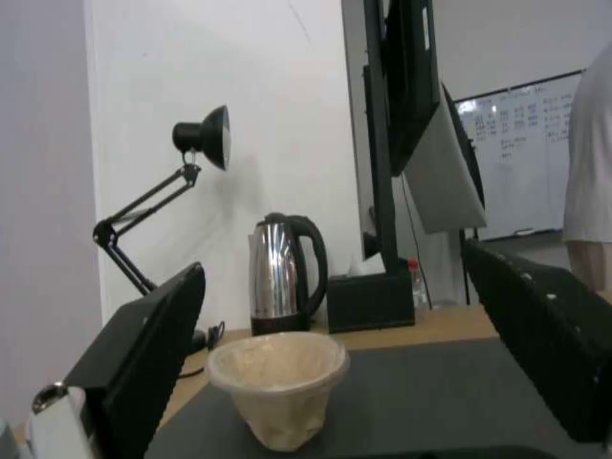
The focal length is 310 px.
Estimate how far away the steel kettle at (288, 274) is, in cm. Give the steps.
Real span: about 19.7 cm
Opposite edges: (249, 274), (327, 274)
Apparent span = 327 - 249 = 78 px
Depth = focal length * real span / apparent span = 310 * 19.7 / 78 = 78.3 cm
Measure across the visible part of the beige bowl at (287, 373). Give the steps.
Real span: about 13.3 cm
Opposite edges: (239, 413), (331, 338)
Apparent span = sqrt((331 - 239)^2 + (413 - 338)^2) = 119 px
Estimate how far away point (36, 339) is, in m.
0.849
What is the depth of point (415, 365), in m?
0.496
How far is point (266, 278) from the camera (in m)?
0.764
